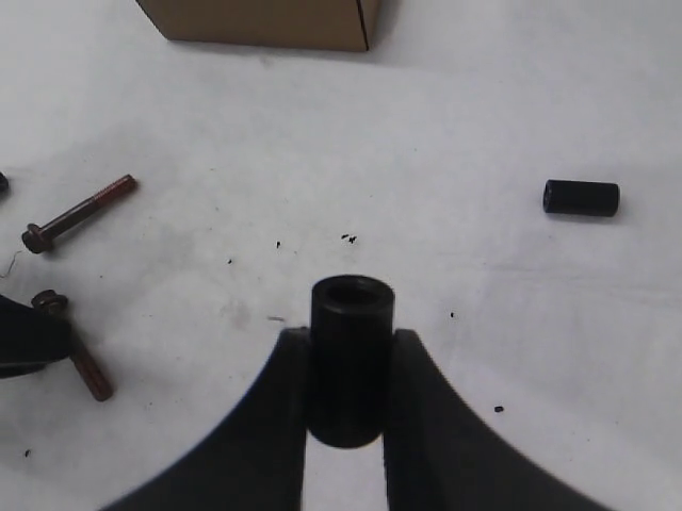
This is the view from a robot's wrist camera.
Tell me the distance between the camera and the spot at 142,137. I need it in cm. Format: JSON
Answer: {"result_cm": 35}
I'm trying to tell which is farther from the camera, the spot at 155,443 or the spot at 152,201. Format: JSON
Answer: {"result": "spot at 152,201"}
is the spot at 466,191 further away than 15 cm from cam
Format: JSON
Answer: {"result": true}
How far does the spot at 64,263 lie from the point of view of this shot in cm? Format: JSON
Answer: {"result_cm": 32}
